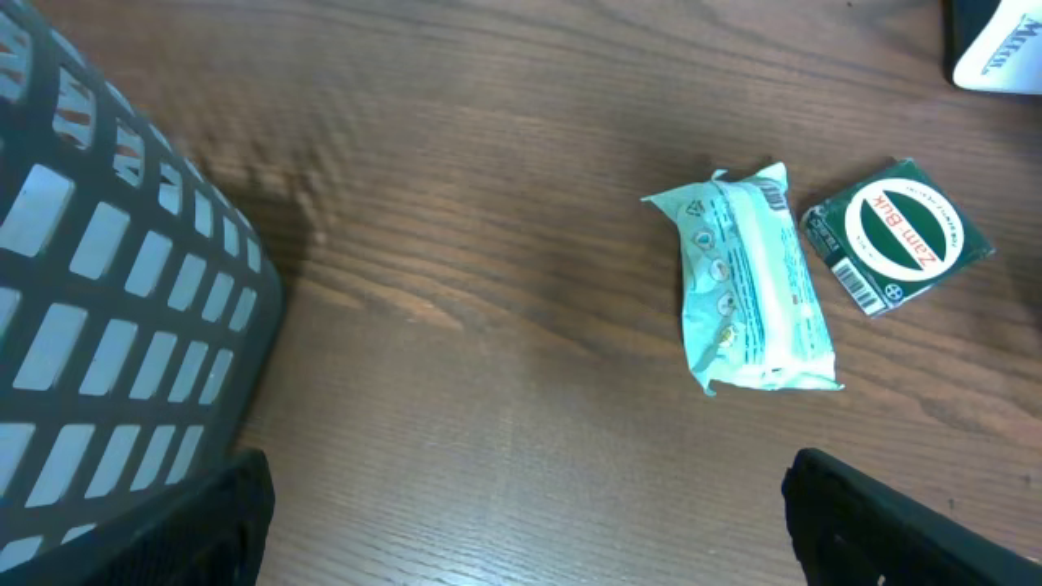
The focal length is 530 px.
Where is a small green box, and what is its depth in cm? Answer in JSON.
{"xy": [896, 238], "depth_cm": 26.5}
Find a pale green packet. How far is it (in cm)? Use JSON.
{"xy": [757, 344], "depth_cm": 24.7}
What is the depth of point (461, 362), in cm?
29.5
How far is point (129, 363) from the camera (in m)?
0.188
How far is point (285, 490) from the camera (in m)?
0.283
